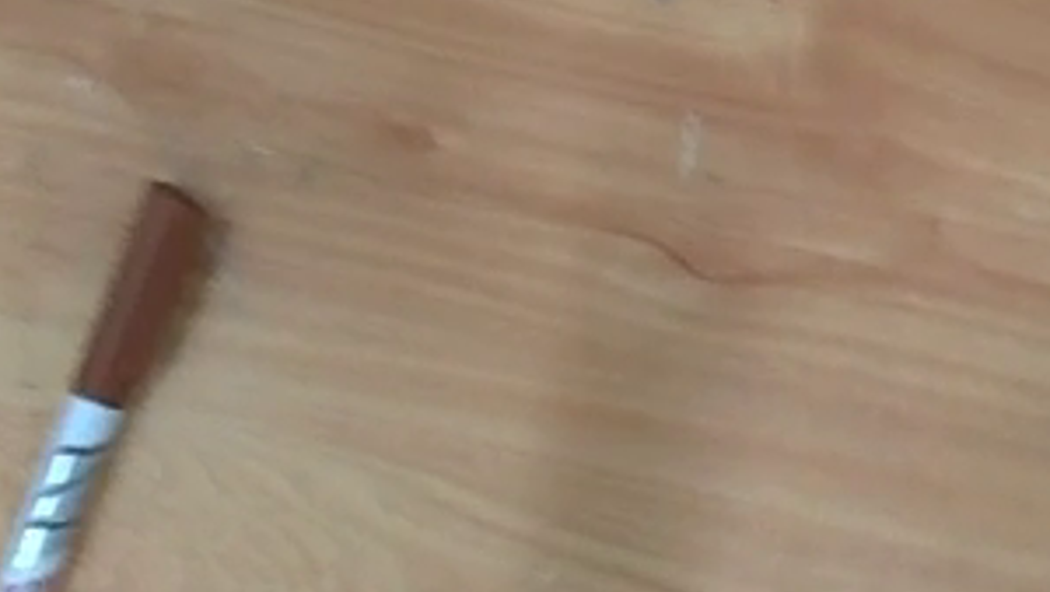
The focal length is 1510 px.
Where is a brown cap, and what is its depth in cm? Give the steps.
Position in the image: (169, 239)
Edges: (102, 401), (188, 194)
Apparent span = √((188 − 102)² + (401 − 194)²) = 224 px
Physical span ≈ 4.1 cm
Depth = focal length × physical span / apparent span = 1510 × 4.1 / 224 = 27.6 cm
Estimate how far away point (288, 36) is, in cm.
27.7
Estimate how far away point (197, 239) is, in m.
0.274
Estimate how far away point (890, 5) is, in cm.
27.1
